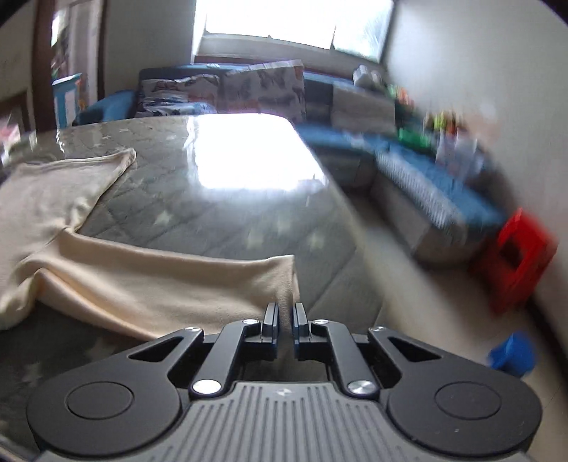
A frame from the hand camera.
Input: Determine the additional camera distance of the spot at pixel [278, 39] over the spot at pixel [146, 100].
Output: 2.2 feet
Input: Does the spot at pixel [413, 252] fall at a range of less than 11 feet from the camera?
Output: yes
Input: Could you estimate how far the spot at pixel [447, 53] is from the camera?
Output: 5.2 feet
